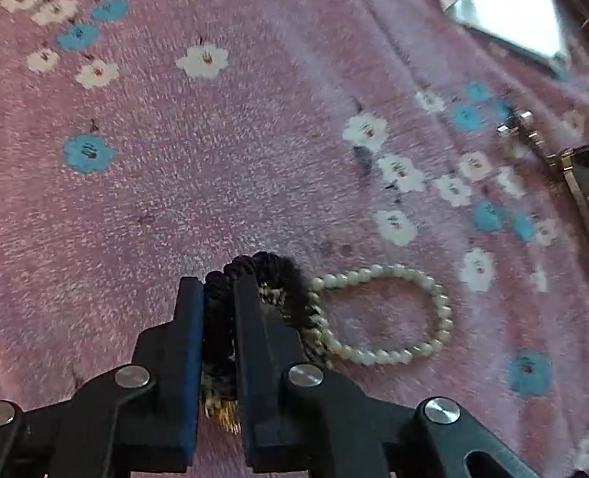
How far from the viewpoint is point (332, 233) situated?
196 millimetres

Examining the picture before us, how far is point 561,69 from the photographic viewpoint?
287mm

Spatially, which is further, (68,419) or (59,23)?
(59,23)

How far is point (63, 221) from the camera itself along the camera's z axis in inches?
6.48

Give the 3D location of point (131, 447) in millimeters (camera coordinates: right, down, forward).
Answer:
(-26, 38, 67)

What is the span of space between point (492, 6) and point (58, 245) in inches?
13.03

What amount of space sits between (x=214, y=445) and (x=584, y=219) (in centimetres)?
25.1

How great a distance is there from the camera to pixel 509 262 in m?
0.218

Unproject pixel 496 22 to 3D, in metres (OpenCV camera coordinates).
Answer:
(0.158, -0.152, 0.275)

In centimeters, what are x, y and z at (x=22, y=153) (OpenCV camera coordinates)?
(-12.1, -3.6, 16.7)

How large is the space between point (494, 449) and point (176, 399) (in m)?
0.059

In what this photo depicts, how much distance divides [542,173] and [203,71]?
0.703 ft

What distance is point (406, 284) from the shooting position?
198 mm

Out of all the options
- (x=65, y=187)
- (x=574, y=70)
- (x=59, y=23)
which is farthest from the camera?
(x=574, y=70)

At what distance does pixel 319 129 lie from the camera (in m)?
0.211

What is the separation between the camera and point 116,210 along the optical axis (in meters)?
0.173

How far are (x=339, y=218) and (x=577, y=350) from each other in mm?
170

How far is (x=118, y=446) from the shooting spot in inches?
2.55

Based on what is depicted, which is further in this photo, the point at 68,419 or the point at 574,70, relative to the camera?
the point at 574,70

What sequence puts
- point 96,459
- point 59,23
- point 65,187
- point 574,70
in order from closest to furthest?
point 96,459
point 65,187
point 59,23
point 574,70

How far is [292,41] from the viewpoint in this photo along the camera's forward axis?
0.225 meters

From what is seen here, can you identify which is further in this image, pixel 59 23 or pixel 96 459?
pixel 59 23

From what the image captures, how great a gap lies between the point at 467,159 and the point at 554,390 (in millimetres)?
140
